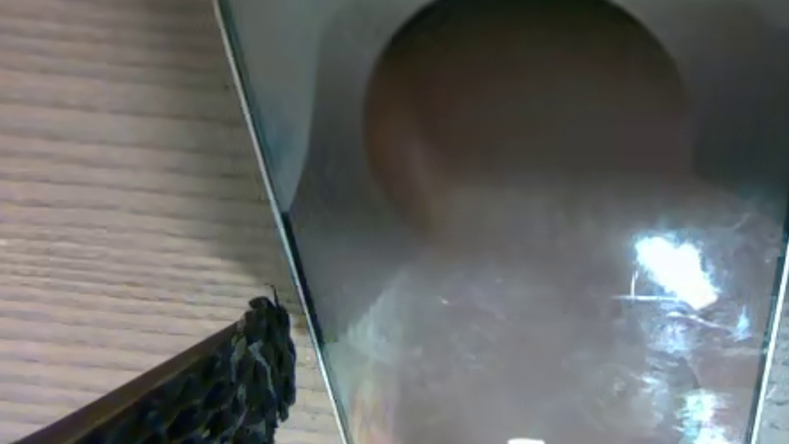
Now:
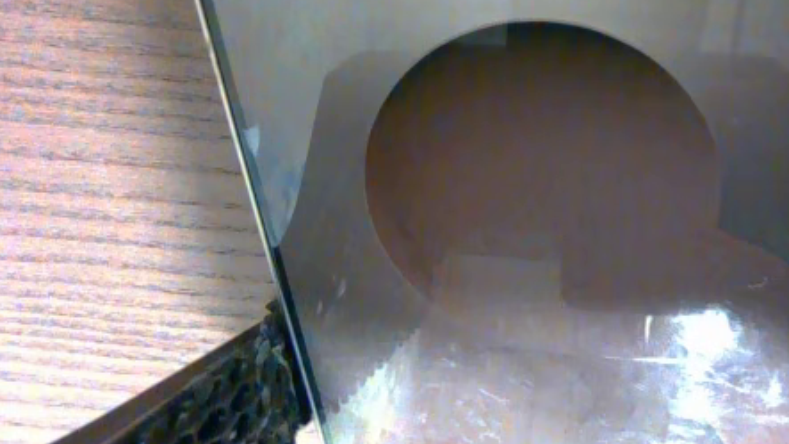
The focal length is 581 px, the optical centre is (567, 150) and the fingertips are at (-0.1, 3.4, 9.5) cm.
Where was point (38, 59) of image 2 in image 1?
[43, 11]
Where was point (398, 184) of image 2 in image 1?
[392, 141]
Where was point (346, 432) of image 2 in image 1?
[346, 363]
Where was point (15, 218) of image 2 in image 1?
[24, 165]
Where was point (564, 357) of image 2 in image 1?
[548, 295]
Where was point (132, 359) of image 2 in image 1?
[142, 299]
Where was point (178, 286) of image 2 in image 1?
[186, 230]
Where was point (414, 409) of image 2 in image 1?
[409, 343]
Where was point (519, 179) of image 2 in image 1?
[503, 128]
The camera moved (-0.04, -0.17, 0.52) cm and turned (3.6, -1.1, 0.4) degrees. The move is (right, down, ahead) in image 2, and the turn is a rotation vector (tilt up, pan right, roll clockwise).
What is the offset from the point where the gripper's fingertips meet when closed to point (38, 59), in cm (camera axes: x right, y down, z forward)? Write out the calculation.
Match in image 1: (43, 11)
Lens distortion: small
Without the rotation = (43, 11) rotated by (-3.6, 1.1, -0.4) degrees = (68, 55)
Shift in x = 68 - 38 = 30 px
Pixels from centre = 68 - 567 = -499 px
Depth = (focal length · move right - pixels from centre · move ahead) / shift = (581 · (-0.04) - (-499) · 0.52) / 30 = (-23.24 - (-259.48)) / 30 = 236.24 / 30 = 7.9 cm
Right of the camera = (x - centre x) · depth / focal length = (38 - 567) · 7.9 / 581 = -7.2 cm
Down from the camera = (y - centre y) · depth / focal length = (59 - 150) · 7.9 / 581 = -1.2 cm
From the fingertips = (right, down, depth) - fingertips = (-7.2, -1.2, 7.9) - (-0.1, 3.4, 9.5) = (-7.1, -4.6, -1.6) cm
Would closing now pinch that exact spot? no
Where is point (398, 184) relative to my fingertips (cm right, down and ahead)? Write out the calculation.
Match in image 1: (392, 141)
Lens distortion: small
Without the rotation = (392, 141) rotated by (-3.6, 1.1, -0.4) degrees = (404, 179)
Shift in x = 404 - 398 = 6 px, too small to triangulate
Depth ≈ 7.6 cm
Right of the camera = (x - centre x) · depth / focal length = (398 - 567) · 7.6 / 581 = -2.2 cm
Down from the camera = (y - centre y) · depth / focal length = (184 - 150) · 7.6 / 581 = 0.4 cm
From the fingertips = (right, down, depth) - fingertips = (-2.2, 0.4, 7.6) - (-0.1, 3.4, 9.5) = (-2.1, -3.0, -1.9) cm
Would closing now pinch that exact spot? no
